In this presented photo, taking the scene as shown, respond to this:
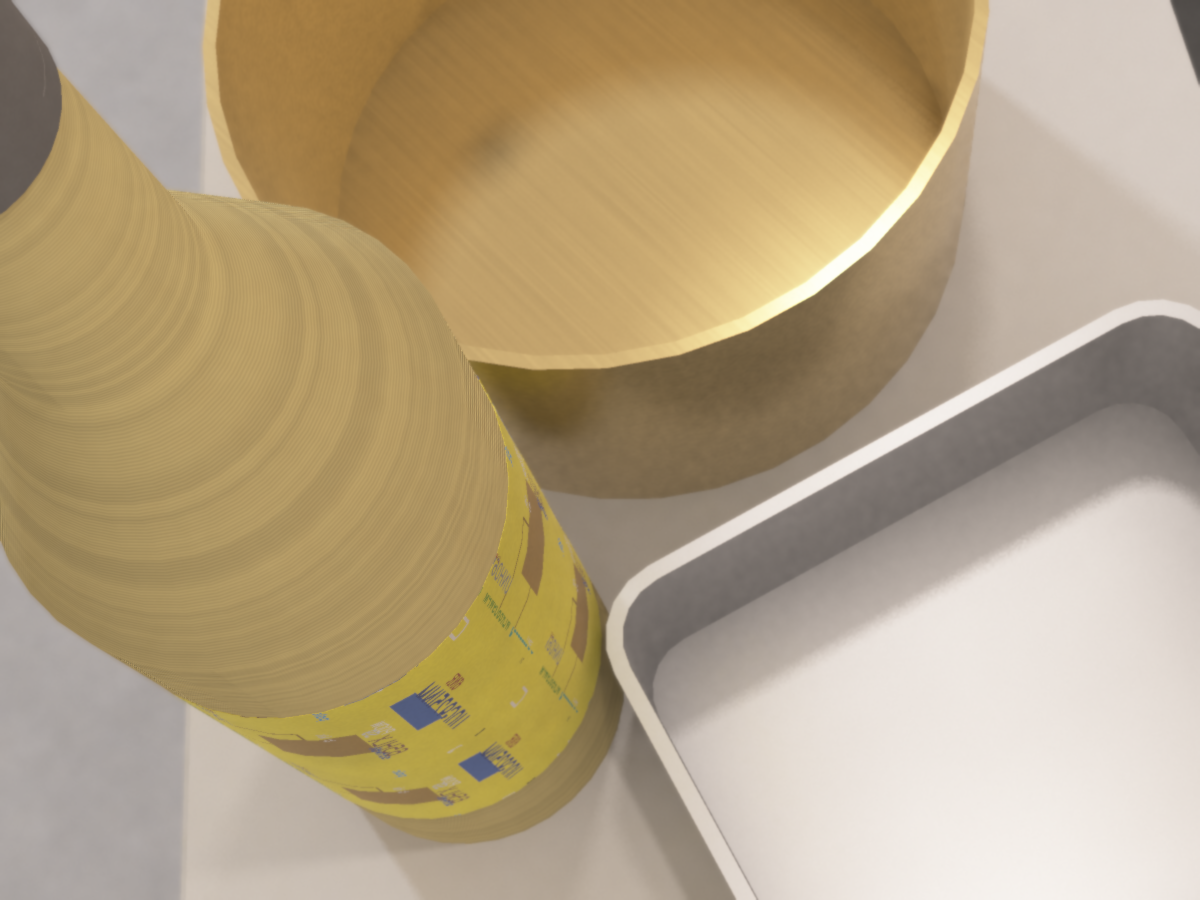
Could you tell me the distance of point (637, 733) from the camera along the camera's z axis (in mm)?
469

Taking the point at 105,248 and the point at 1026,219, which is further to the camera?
the point at 1026,219

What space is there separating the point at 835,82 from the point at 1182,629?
16.4 cm

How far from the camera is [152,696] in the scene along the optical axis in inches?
57.04

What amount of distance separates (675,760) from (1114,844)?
10.8 cm

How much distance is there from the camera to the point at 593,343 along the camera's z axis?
0.499 meters

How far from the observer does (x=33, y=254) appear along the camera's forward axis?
0.714 ft

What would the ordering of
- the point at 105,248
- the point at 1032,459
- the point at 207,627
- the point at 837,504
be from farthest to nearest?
the point at 1032,459 > the point at 837,504 > the point at 207,627 > the point at 105,248

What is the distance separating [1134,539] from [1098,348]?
0.056 meters

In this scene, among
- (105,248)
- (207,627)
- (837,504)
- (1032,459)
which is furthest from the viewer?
(1032,459)

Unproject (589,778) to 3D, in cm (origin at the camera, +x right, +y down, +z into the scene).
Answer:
(-0.2, 7.7, 46.5)

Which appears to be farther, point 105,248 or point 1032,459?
point 1032,459

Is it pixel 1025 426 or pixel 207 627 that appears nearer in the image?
pixel 207 627

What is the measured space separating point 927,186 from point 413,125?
0.564 ft

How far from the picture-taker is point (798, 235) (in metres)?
0.500

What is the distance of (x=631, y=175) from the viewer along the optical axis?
20.18 inches

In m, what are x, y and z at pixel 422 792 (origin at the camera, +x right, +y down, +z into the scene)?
(-0.036, 0.069, 0.400)

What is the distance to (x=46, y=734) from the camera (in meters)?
1.451

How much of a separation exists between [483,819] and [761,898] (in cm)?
6.6

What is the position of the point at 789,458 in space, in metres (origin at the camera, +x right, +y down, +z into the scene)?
(0.046, 0.002, 0.485)

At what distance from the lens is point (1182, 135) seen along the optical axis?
1.636ft

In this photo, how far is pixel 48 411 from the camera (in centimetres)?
25.4

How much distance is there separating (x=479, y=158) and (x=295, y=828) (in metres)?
0.178
